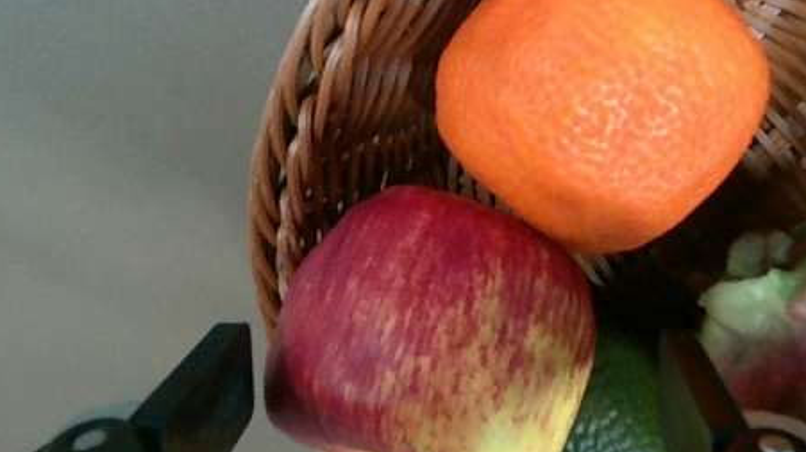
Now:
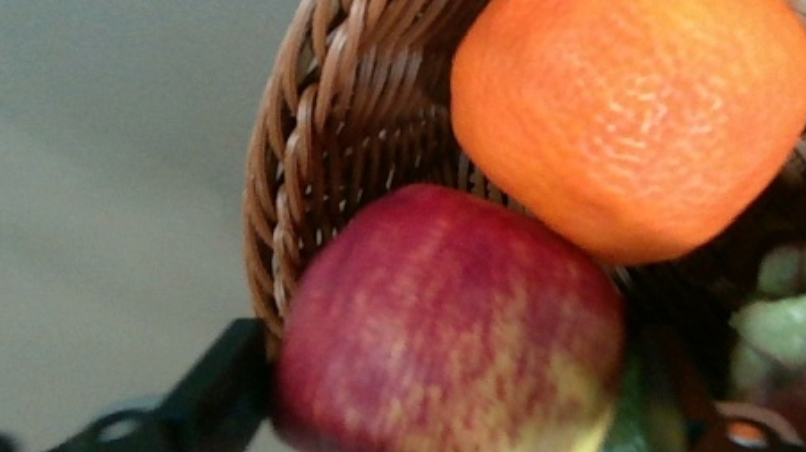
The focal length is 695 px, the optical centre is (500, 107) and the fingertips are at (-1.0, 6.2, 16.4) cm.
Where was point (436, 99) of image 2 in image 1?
[426, 106]
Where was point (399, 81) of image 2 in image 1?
[391, 89]
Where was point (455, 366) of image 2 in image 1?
[442, 338]
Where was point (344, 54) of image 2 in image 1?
[340, 66]
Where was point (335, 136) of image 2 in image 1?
[332, 142]
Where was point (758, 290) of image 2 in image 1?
[726, 273]
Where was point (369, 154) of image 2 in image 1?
[364, 158]
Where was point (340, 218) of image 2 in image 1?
[337, 218]
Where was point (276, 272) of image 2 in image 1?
[279, 269]
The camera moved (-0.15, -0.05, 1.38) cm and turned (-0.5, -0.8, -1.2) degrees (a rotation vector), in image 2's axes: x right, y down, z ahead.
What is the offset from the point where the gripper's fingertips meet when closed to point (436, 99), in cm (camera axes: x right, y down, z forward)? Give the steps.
Same point in image 1: (426, 106)
Lens distortion: small
With the camera's turn undone = (426, 106) rotated by (0.5, 0.8, 1.2) degrees = (436, 98)
Disparity in y = 98 − 99 = -1 px, too small to triangulate
Depth ≈ 18.3 cm
Right of the camera = (x − centre x) × depth / focal length = (436 − 500) × 18.3 / 695 = -1.7 cm
Down from the camera = (y − centre y) × depth / focal length = (99 − 107) × 18.3 / 695 = -0.2 cm
From the fingertips = (right, down, depth) − fingertips = (-1.7, -0.2, 18.3) − (-1.0, 6.2, 16.4) = (-0.7, -6.4, 1.9) cm
Between the fingers? no
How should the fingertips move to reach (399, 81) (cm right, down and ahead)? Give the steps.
Same point in image 1: (391, 89)
Lens distortion: small
With the camera's turn undone = (391, 89) rotated by (0.5, 0.8, 1.2) degrees = (401, 81)
Disparity in x = 401 − 399 = 2 px, too small to triangulate
Depth ≈ 16.4 cm
Right of the camera = (x − centre x) × depth / focal length = (399 − 500) × 16.4 / 695 = -2.4 cm
Down from the camera = (y − centre y) × depth / focal length = (81 − 107) × 16.4 / 695 = -0.6 cm
From the fingertips = (right, down, depth) − fingertips = (-2.4, -0.6, 16.4) − (-1.0, 6.2, 16.4) = (-1.4, -6.8, 0.0) cm
Between the fingers? no
